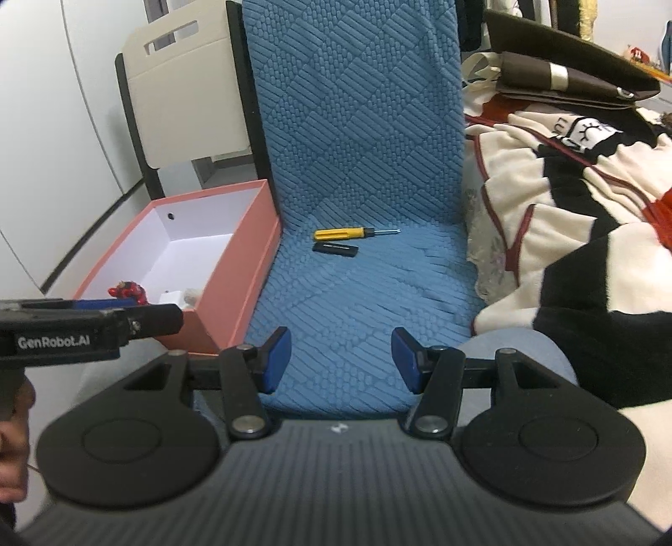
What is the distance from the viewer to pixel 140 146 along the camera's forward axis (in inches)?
23.41

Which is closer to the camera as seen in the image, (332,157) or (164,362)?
(164,362)

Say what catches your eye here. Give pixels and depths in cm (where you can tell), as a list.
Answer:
- red figurine (128,292)
- pink box (235,294)
- blue padded seat (357,303): 50.4 cm
- yellow screwdriver (351,232): 57.6 cm
- patterned blanket (567,189): 29.6 cm

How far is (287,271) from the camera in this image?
1.925 ft

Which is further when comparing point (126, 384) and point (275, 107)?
point (275, 107)

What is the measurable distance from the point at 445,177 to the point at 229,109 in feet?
1.396

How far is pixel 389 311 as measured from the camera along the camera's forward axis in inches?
18.88

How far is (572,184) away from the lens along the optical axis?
0.294 meters

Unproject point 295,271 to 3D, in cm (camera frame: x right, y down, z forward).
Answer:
(-9.0, 1.5, 58.6)

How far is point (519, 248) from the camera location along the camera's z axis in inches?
12.05

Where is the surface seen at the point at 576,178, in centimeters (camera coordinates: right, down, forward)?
(29.2, -10.6, 29.4)

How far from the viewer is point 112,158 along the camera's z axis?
0.670 m

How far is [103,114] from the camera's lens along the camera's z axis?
23.74 inches

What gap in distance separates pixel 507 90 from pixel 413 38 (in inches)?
8.06

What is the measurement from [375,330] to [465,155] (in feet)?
1.138

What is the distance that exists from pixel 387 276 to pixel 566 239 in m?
0.328

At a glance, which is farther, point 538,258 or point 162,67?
point 162,67

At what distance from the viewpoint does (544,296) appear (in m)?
0.246
